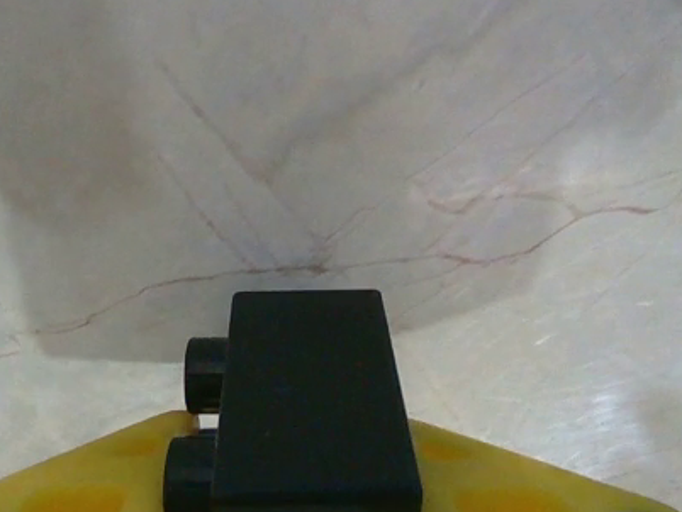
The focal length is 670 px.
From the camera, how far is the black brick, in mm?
72 millimetres.

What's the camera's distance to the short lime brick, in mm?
Can't see any short lime brick.

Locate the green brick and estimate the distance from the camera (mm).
Not visible.

